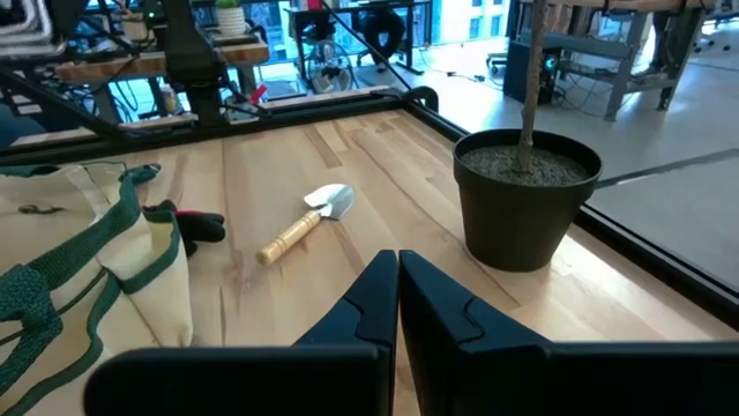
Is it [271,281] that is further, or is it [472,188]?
[271,281]

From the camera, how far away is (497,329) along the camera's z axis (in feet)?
0.209

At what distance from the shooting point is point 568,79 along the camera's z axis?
11.201 ft

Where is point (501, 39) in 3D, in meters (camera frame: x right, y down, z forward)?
(1.688, -2.104, 4.737)

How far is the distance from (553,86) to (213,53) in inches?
134.16

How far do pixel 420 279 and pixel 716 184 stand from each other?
2.751 metres

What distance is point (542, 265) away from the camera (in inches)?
13.49

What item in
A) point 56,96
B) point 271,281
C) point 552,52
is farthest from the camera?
point 552,52

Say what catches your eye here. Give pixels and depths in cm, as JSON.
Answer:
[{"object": "black plant pot", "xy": [525, 198], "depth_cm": 28.7}, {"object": "small trowel", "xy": [303, 225], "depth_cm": 39.1}]

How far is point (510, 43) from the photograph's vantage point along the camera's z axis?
3.315 metres

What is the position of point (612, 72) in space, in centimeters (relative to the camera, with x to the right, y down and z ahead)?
(193.4, -105.9, 295.0)

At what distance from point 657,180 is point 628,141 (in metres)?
0.554

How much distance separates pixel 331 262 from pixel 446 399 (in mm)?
298

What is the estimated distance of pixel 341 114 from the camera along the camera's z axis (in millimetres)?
718

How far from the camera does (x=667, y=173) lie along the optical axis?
2179 millimetres

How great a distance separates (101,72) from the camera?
4.736ft

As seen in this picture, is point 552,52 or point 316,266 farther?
point 552,52

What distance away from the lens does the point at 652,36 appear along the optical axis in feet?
9.956
